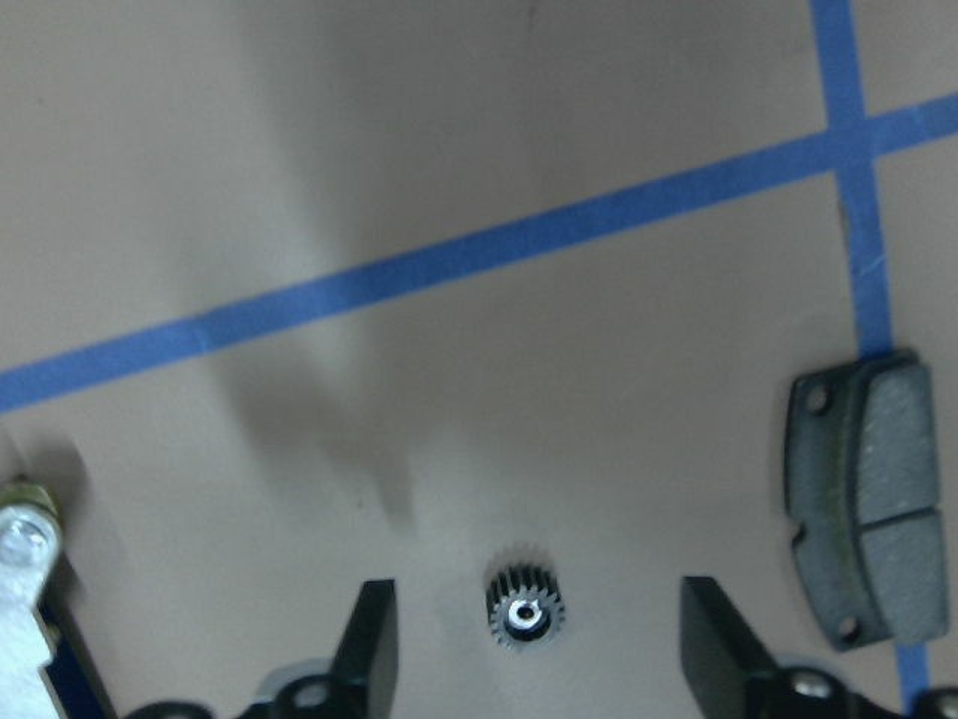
<question>Check whether the small dark toothed bearing gear sits less than 8 cm away from the jaw tips. True or false?</question>
<answer>true</answer>
